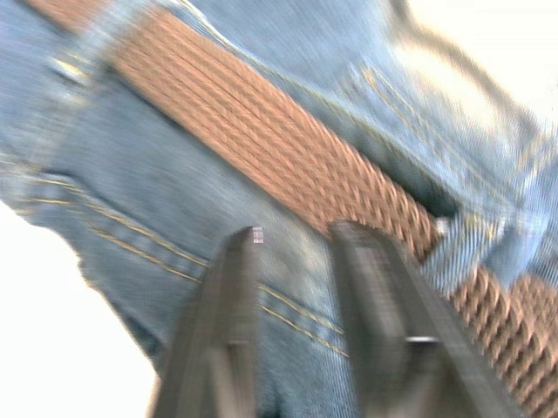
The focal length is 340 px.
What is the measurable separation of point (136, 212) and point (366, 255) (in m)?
0.08

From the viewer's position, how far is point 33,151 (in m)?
0.12

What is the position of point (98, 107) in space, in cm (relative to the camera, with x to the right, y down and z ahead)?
(-6.4, -3.5, 11.9)

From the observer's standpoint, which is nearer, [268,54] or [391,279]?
[391,279]

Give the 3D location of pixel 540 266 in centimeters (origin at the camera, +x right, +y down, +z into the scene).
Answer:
(8.2, 1.9, 10.5)

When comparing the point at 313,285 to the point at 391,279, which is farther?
the point at 313,285

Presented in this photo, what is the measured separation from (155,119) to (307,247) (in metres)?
0.07

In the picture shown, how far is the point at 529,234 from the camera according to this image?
104 millimetres

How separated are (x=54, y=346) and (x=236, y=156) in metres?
0.11

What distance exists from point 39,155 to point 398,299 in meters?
0.12

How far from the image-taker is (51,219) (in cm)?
11.7

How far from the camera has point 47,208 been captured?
0.12 metres

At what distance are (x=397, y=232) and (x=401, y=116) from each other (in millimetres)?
43

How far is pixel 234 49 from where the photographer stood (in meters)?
0.12

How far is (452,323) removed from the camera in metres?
0.06

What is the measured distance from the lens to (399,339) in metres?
0.06

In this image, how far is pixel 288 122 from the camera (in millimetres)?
110

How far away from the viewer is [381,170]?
11.0cm

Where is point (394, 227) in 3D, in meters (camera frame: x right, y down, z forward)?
(0.033, 0.006, 0.099)

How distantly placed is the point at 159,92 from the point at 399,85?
8.4 cm
